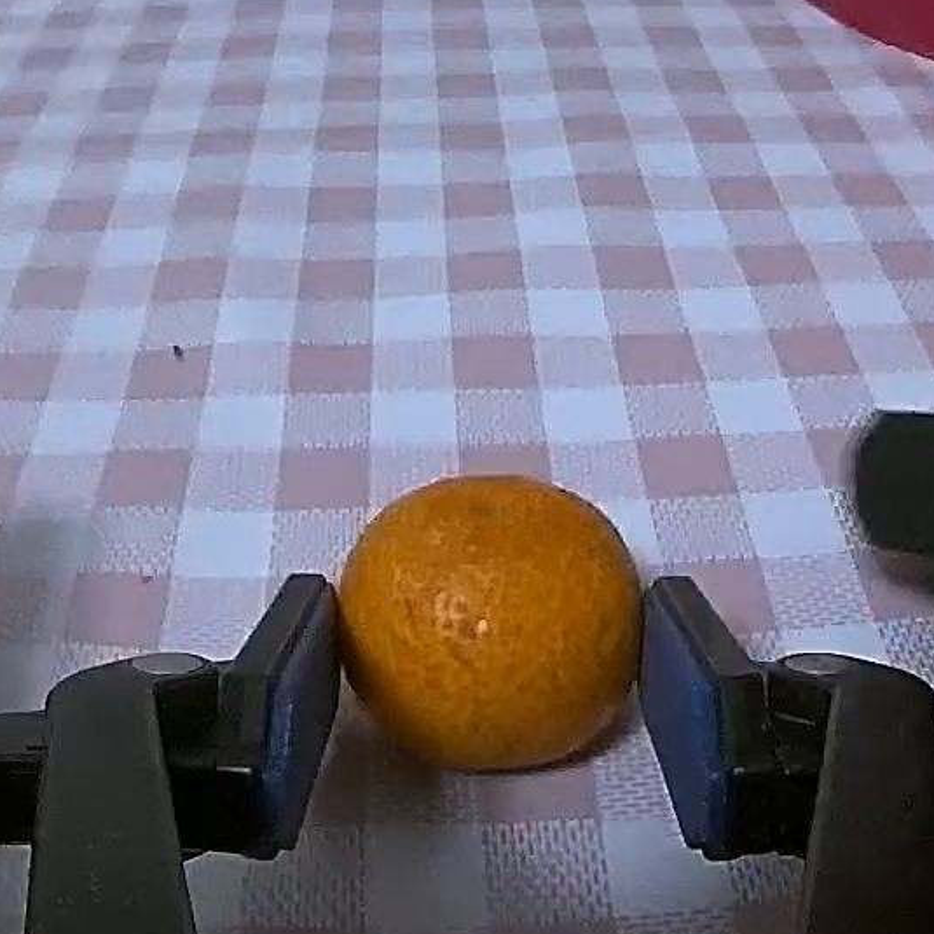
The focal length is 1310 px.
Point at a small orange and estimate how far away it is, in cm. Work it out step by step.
Location: (491, 597)
Edges: (489, 475), (489, 769)
Span in the image = 769 - 475 = 294 px
Real span ≈ 3.4 cm
Depth = focal length · real span / span in the image = 1310 · 3.4 / 294 = 15.1 cm
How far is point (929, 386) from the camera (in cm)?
22.5
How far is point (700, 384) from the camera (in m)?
0.227
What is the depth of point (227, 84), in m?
0.330
